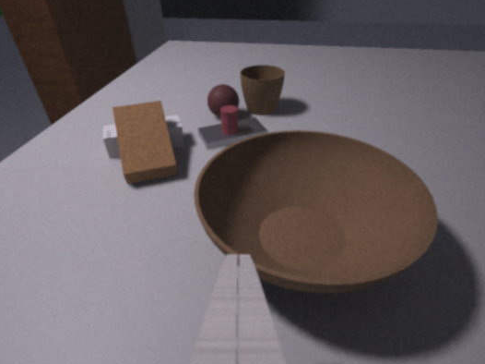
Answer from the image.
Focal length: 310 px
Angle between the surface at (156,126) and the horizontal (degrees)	25
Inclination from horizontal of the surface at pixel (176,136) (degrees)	90
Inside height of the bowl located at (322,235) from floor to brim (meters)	0.051
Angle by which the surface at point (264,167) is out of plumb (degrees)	42
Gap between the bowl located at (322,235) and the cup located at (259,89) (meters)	0.139
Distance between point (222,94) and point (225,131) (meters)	0.058
